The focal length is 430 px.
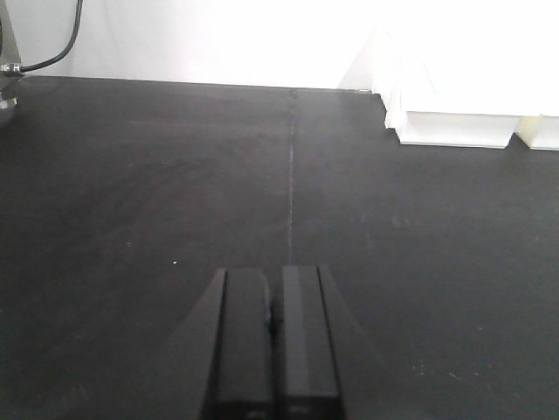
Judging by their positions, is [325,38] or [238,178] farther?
[325,38]

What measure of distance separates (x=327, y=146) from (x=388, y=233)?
179mm

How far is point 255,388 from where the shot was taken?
0.073 m

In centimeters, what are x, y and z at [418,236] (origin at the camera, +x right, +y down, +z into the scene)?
(13.3, 4.2, 38.7)

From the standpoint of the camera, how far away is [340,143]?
1.785 ft

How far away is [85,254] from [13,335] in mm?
84

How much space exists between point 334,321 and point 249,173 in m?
0.390

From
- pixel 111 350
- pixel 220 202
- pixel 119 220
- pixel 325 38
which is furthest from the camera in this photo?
pixel 325 38

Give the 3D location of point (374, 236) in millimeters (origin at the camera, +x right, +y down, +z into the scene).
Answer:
(93, 42, 385)

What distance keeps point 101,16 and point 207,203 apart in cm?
44.8

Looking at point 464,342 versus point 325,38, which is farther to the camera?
point 325,38

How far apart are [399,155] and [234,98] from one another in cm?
27.8

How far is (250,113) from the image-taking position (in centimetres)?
62.2

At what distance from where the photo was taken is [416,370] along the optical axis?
0.271 m

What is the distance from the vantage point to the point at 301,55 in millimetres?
709

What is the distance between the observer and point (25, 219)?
1.282ft

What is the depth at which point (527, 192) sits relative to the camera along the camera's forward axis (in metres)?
0.459

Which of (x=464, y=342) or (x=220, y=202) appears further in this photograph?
(x=220, y=202)

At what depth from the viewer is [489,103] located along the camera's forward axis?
49.9 cm

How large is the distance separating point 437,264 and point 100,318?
0.262m

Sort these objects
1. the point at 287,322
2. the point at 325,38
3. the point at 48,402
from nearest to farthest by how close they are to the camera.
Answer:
the point at 287,322
the point at 48,402
the point at 325,38

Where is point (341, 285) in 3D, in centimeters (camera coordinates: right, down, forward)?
(5.5, 7.4, 33.2)

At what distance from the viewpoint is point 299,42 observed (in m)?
0.697
